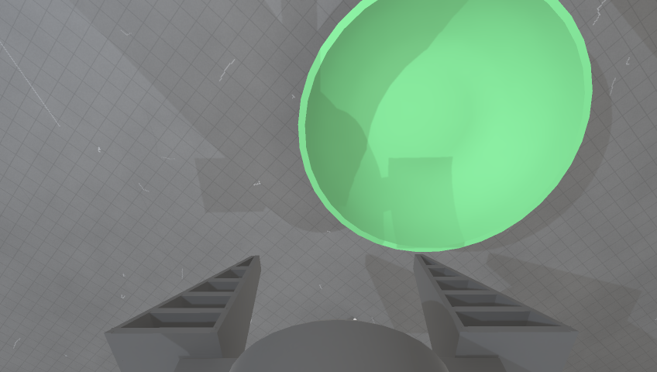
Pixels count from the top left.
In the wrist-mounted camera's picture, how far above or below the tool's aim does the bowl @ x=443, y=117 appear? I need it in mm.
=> up: 51 mm
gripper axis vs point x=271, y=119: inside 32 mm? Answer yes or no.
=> no
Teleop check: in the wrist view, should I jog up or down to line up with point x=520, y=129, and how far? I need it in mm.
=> up: 47 mm
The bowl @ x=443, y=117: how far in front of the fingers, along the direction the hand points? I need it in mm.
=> 55 mm
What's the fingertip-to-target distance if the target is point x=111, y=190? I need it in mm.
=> 146 mm
